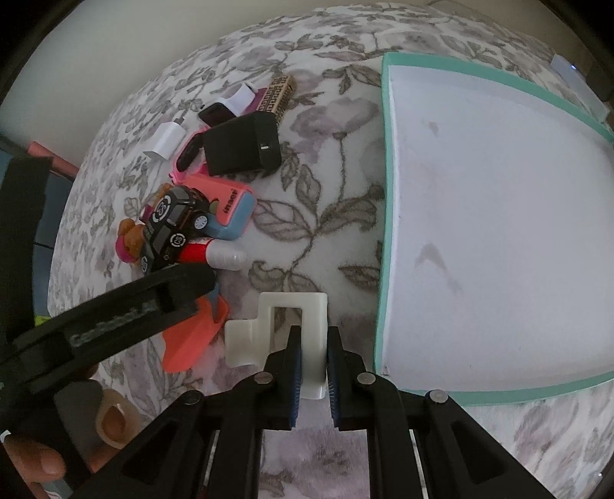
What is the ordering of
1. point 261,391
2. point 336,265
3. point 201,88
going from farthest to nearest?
point 201,88 > point 336,265 > point 261,391

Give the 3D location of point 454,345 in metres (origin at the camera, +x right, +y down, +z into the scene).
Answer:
(0.080, 0.042, 0.110)

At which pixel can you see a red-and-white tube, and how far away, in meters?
[215,255], 0.143 meters

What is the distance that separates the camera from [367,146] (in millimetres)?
147

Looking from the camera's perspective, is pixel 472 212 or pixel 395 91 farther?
pixel 395 91

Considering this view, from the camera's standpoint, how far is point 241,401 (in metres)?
0.064

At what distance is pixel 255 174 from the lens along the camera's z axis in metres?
0.171

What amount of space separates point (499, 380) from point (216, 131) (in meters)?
0.250

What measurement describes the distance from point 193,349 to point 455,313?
168mm

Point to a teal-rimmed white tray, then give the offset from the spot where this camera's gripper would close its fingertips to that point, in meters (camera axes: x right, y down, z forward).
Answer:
[492, 237], offset (0.109, -0.057, -0.018)

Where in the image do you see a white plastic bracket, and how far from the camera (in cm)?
[292, 311], 11.7 cm

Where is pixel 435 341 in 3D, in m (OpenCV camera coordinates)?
(0.069, 0.040, 0.114)

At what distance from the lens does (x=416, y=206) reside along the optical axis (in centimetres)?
12.9

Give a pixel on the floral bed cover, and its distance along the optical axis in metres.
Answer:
(319, 215), 0.149 metres

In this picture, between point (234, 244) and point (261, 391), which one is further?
point (234, 244)

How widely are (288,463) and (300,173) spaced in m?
0.206

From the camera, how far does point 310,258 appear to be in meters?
0.146

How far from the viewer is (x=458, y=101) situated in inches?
5.06

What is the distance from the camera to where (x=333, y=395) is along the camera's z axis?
0.075 metres

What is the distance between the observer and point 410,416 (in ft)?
0.202

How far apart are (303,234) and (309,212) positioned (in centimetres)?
1.5
